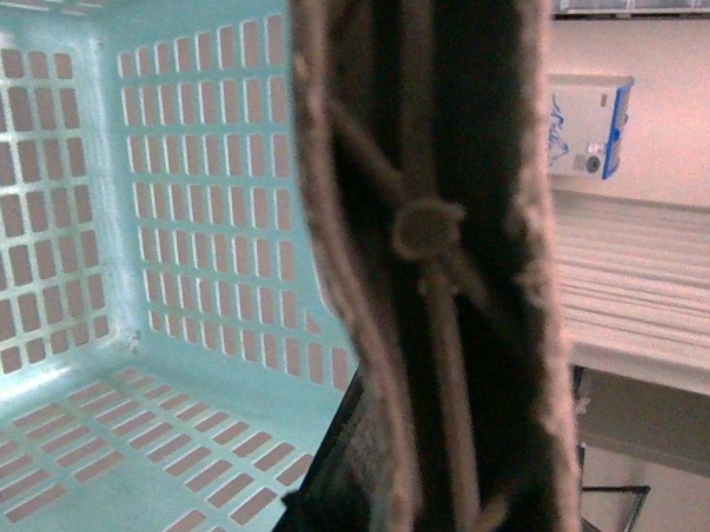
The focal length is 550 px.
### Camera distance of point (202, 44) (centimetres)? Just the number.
26.4

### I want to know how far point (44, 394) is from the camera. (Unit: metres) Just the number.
0.305

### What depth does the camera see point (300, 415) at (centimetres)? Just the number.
29.2

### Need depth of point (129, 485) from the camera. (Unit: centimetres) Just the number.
25.4

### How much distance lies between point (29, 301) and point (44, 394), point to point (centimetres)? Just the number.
5.4

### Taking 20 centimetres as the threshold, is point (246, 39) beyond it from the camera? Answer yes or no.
yes

